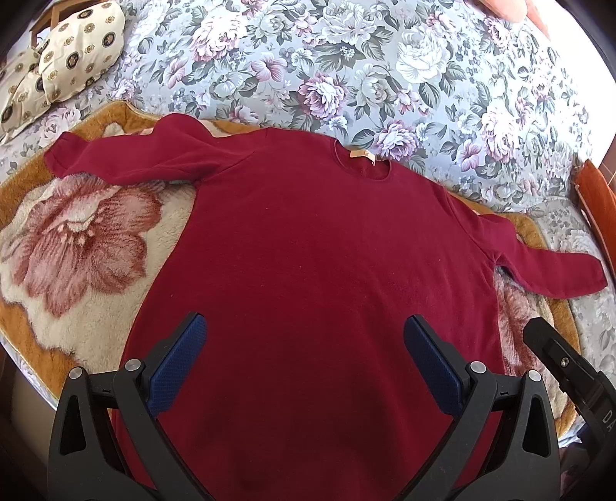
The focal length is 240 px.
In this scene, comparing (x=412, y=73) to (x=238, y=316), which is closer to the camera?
(x=238, y=316)

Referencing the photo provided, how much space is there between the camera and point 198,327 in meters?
0.103

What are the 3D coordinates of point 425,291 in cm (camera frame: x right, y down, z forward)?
(11.6, 3.7, 20.7)

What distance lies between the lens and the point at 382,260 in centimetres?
22.1

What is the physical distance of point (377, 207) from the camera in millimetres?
275

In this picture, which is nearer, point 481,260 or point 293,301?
point 293,301

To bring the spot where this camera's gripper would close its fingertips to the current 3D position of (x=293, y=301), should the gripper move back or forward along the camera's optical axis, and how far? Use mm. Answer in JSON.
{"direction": "forward", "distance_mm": 48}

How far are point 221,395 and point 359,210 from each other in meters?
0.227

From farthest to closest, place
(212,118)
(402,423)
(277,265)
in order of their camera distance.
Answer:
(212,118) → (277,265) → (402,423)

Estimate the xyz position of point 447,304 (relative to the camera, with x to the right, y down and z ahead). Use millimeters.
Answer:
(142, 52, 204)

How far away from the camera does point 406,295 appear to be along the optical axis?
0.659ft

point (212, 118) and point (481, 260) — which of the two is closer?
point (481, 260)

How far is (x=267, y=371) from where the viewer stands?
0.144 m

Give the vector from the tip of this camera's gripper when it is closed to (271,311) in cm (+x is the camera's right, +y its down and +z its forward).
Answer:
(-2.5, 0.9, 4.0)

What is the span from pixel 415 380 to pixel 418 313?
0.202 feet

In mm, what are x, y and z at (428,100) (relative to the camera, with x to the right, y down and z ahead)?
(220, -273, 320)

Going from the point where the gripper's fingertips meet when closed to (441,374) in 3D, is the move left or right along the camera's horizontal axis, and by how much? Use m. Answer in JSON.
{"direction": "right", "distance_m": 0.053}

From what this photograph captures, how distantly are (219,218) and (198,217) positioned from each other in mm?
22

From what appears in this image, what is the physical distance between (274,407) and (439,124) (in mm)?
471

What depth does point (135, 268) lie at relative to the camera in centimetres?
16.8

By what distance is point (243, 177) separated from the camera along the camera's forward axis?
0.832 ft

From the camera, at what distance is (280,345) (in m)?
0.157

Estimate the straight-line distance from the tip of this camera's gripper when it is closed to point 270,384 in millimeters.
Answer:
58

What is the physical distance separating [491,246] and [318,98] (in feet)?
1.186

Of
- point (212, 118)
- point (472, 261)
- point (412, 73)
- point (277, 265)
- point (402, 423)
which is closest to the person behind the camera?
point (402, 423)

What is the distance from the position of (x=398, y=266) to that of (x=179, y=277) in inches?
7.81

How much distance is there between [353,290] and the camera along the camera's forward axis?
193mm
